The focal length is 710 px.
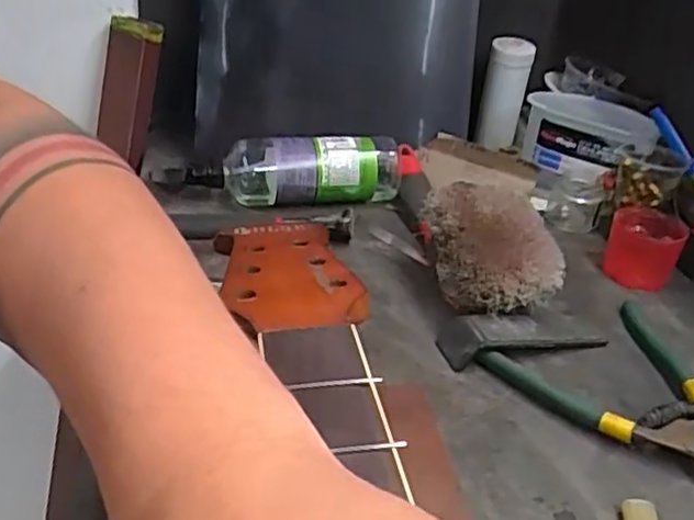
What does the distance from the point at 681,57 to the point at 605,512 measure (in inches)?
24.94

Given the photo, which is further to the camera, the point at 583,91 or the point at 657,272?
the point at 583,91

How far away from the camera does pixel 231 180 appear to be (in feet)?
2.334

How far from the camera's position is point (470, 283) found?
528 mm

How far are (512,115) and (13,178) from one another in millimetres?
740

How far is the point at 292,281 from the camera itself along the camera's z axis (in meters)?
0.378

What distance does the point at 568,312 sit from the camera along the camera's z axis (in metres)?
0.591

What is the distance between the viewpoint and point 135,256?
0.262 metres

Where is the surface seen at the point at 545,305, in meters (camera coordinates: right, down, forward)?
(0.166, 0.038, 0.589)

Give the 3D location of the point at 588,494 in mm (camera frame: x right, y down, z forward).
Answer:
(146, 142, 425)

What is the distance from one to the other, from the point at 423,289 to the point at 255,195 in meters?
0.211

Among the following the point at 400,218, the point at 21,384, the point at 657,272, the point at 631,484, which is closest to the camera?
the point at 631,484

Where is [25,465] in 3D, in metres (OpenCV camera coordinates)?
(-0.476, 0.306, 1.069)

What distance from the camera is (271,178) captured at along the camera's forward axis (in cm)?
69.7

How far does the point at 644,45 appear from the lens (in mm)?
810

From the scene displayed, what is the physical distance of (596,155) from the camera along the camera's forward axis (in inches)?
28.58

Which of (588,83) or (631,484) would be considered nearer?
(631,484)

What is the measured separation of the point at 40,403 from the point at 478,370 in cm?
71.2

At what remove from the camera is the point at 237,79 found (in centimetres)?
91.9

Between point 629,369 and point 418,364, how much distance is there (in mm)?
171

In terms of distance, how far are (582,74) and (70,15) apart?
0.631m

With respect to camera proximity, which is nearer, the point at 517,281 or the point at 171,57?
the point at 517,281

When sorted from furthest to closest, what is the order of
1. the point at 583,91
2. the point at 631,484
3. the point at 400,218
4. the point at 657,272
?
the point at 583,91
the point at 400,218
the point at 657,272
the point at 631,484
